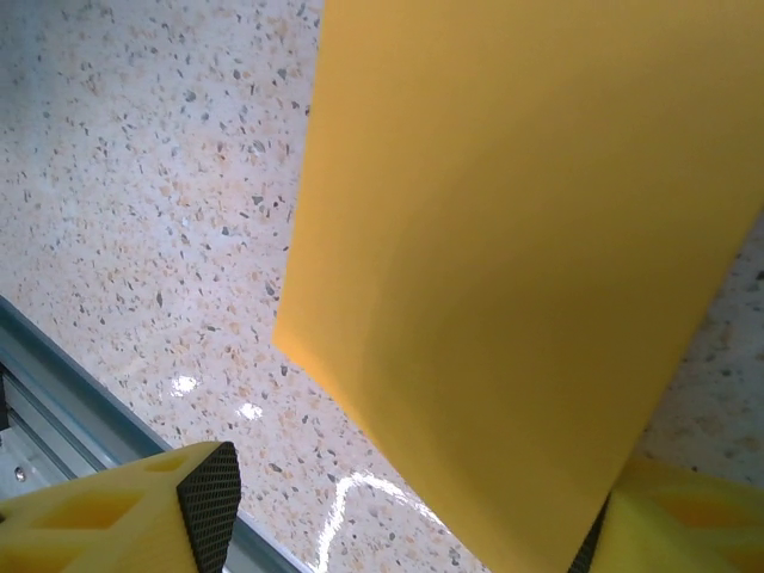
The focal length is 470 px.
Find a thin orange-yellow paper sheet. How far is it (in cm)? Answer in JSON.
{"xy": [531, 193], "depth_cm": 8.8}
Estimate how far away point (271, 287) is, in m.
0.14
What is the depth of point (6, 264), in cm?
24.0
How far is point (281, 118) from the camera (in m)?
0.12
